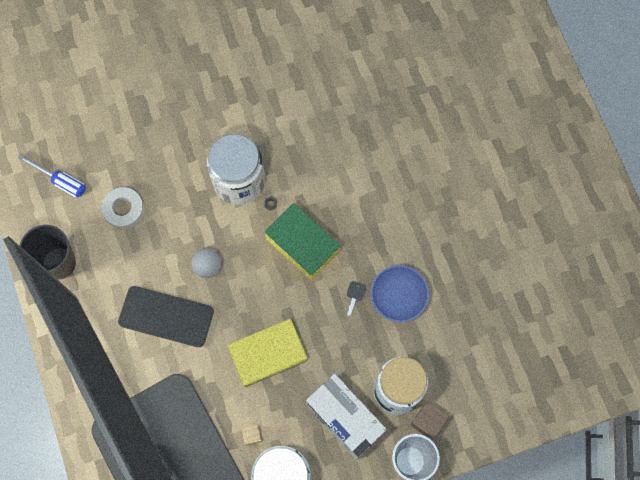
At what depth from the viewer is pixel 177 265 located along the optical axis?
60.92 inches

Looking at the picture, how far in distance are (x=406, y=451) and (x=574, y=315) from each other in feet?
1.138

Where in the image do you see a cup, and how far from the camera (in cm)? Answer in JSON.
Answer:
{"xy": [415, 457], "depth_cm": 146.1}

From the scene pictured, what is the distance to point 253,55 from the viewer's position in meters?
1.649

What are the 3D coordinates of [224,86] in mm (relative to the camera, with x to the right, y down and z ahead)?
(-163, -262, 1633)

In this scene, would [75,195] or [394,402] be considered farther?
[75,195]

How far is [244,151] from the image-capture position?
1485 mm

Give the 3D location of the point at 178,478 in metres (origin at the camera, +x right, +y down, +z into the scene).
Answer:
(-0.214, 0.361, 1.446)

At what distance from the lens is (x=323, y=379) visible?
58.96 inches

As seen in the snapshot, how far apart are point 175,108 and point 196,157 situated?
9.7 cm

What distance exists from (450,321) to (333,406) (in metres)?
0.246

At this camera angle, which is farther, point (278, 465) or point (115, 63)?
point (115, 63)

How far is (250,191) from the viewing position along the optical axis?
1526mm

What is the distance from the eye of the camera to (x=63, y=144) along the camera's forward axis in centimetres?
160.4

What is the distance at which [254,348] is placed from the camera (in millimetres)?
1484

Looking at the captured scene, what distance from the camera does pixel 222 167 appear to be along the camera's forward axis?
147.7 cm

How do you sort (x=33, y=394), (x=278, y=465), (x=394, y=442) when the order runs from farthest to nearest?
1. (x=33, y=394)
2. (x=394, y=442)
3. (x=278, y=465)

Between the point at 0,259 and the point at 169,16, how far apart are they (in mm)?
857

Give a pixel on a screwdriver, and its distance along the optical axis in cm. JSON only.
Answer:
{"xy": [59, 178], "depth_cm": 156.1}
